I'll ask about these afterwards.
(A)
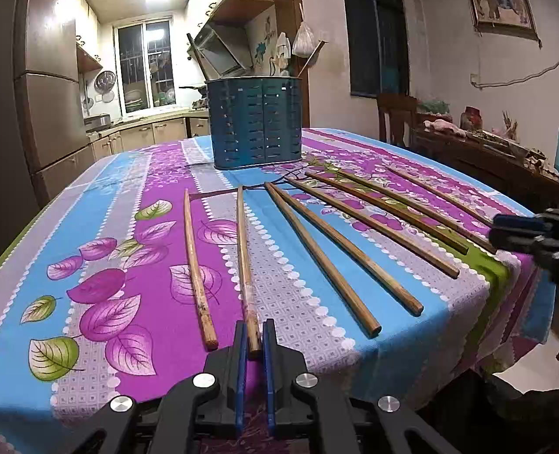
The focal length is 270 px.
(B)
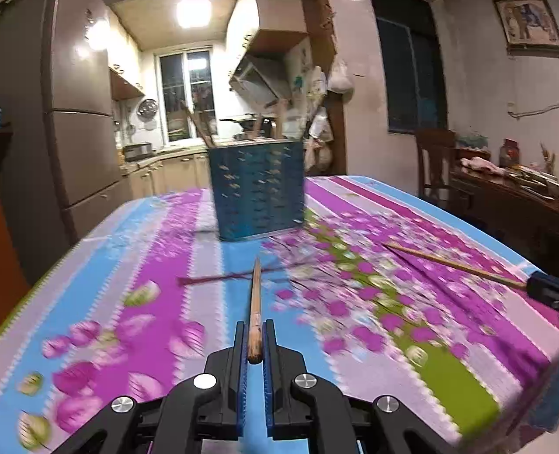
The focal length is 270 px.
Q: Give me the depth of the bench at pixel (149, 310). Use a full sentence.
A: The bench at pixel (149, 310) lies at roughly 24.4 cm from the camera.
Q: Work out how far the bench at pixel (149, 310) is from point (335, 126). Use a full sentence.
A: The vector from the bench at pixel (149, 310) to point (335, 126) has a length of 162.6 cm.
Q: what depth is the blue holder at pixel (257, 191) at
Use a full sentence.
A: The photo places the blue holder at pixel (257, 191) at a depth of 38.0 cm.
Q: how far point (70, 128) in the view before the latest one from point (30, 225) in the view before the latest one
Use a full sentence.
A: Point (30, 225) in the view before the latest one lies at a distance from point (70, 128) in the view before the latest one of about 87.0 cm.
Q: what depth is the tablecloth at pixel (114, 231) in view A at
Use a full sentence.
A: The tablecloth at pixel (114, 231) in view A appears at a camera distance of 23.2 cm.
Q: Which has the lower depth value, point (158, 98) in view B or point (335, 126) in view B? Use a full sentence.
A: Looking at point (158, 98) in view B and point (335, 126) in view B, the camera sits closer to point (335, 126) in view B.
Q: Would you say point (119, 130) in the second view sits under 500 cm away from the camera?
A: yes
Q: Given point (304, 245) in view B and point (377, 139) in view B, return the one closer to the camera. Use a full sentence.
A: In the depth comparison of point (304, 245) in view B and point (377, 139) in view B, the closer one is point (304, 245) in view B.
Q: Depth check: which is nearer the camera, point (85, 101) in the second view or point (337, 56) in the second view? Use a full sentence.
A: Measured from the camera, the closer of point (85, 101) in the second view and point (337, 56) in the second view is point (85, 101) in the second view.
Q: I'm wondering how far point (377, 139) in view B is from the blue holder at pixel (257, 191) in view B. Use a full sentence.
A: Going straight from the blue holder at pixel (257, 191) in view B to point (377, 139) in view B covers 157.1 cm.
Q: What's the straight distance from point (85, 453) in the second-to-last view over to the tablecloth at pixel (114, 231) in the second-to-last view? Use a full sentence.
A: The distance of point (85, 453) in the second-to-last view from the tablecloth at pixel (114, 231) in the second-to-last view is about 23.5 cm.
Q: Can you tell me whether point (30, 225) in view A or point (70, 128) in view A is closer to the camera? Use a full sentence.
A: Comparing how far point (30, 225) in view A and point (70, 128) in view A are from the camera, the nearer is point (30, 225) in view A.
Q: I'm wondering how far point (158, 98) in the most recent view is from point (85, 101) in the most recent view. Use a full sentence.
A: The real-world distance between point (85, 101) in the most recent view and point (158, 98) in the most recent view is approximately 269.1 cm.
